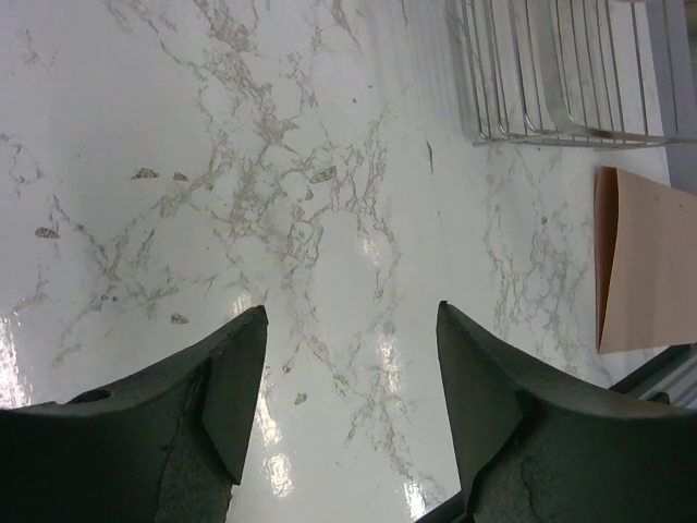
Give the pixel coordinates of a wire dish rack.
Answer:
(567, 87)

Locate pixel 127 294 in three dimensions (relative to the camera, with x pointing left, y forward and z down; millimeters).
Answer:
(135, 252, 19)

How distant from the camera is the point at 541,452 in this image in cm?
6.5

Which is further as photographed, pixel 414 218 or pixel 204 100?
pixel 414 218

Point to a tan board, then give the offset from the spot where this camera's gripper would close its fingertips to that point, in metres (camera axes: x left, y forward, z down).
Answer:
[643, 272], offset (-0.391, 0.420, -0.005)

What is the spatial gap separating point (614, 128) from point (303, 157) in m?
0.489

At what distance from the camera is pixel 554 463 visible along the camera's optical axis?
0.061 meters

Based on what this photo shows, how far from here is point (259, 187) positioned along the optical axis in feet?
0.986

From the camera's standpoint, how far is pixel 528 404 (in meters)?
0.070

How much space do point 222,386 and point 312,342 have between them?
8.59 inches

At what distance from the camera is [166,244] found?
0.870ft

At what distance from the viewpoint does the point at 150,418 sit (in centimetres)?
6.6

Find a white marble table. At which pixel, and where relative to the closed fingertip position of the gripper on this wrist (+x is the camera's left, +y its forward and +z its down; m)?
(218,162), offset (0.090, 0.137, -0.086)

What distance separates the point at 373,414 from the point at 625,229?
1.350ft

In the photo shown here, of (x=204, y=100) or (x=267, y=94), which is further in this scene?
(x=267, y=94)

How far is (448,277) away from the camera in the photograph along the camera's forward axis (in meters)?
0.396

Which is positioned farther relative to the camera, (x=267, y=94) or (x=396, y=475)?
(x=396, y=475)

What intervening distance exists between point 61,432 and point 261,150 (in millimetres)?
277

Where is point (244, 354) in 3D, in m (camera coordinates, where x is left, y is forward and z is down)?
(0.031, 0.120, 0.026)

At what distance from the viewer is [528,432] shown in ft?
0.228
